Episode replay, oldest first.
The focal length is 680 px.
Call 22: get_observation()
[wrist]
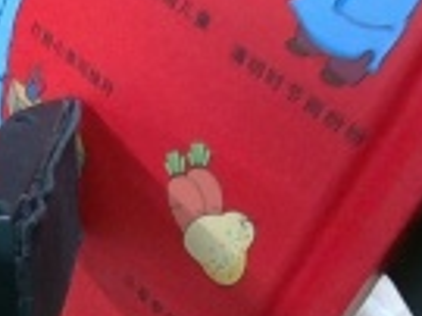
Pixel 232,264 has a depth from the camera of 84 mm.
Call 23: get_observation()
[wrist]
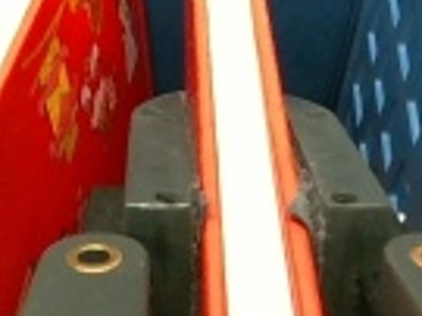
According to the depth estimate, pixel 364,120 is 176 mm from the camera.
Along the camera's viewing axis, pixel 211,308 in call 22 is 87 mm out.
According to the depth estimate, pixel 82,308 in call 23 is 62 mm from the camera.
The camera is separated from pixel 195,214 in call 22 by 85 mm.
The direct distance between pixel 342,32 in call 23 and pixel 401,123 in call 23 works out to 70 mm.
